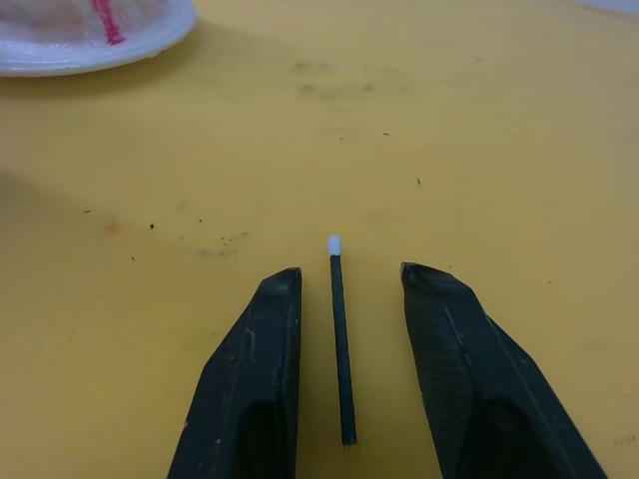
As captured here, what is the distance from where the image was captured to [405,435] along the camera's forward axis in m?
0.083

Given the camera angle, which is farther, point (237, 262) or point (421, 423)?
point (237, 262)

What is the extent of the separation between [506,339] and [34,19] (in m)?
0.197

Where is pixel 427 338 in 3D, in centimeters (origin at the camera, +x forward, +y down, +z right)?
(8.3, 2.2, 2.3)

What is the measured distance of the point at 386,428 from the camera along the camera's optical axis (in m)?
0.083

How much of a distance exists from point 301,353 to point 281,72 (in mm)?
148

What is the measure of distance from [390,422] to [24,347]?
3.34 inches

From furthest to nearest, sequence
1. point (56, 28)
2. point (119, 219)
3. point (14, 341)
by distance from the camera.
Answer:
1. point (56, 28)
2. point (119, 219)
3. point (14, 341)

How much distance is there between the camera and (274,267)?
110 mm

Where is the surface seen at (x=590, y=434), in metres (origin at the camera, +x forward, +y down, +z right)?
(0.087, 0.046, 0.062)

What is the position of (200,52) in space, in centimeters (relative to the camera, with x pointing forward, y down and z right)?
(19.7, -9.3, -6.1)

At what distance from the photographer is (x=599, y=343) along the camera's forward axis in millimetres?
104

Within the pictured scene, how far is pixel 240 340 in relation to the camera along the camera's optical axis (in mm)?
70

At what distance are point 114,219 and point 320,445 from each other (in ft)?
0.285

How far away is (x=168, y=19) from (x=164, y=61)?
0.019 metres

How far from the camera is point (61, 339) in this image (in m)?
0.090

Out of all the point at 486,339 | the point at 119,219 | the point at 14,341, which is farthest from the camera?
the point at 119,219

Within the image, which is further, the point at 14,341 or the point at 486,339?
the point at 14,341

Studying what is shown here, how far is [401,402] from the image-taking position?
0.087 metres

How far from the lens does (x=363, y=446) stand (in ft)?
0.265

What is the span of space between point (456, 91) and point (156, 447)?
0.198 meters

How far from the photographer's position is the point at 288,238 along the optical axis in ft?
0.389

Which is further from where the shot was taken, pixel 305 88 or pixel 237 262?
pixel 305 88
